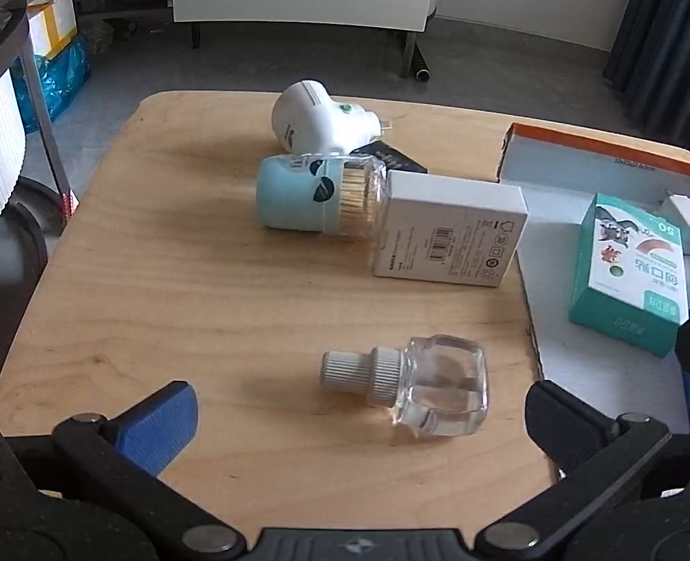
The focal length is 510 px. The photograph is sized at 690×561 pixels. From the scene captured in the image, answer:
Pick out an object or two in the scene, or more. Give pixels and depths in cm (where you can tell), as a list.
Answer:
- desk (201, 294): 26.0 cm
- clear glass bottle (419, 384)
- white carton (447, 235): 25.4 cm
- pale blue toothpick jar (318, 199): 26.7 cm

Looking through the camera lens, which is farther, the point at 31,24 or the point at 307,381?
the point at 31,24

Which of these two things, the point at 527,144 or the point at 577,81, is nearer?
the point at 527,144

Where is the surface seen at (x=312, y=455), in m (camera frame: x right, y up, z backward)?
(-0.014, -0.074, -0.207)

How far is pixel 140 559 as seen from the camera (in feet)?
0.177

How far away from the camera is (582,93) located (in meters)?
1.330

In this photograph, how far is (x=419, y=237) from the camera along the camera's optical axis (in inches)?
10.08

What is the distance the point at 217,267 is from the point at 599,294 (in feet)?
0.675

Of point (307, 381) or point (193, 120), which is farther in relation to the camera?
point (193, 120)

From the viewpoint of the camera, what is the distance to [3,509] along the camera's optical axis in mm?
58

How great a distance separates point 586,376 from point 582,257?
0.252ft

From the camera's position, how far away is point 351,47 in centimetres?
133.8

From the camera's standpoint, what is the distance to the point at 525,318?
268mm

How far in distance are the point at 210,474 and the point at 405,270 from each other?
0.476 ft

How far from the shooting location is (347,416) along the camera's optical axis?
0.221 metres

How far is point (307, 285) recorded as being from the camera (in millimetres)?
271

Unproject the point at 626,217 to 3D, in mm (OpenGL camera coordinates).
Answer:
(179, 40, -288)
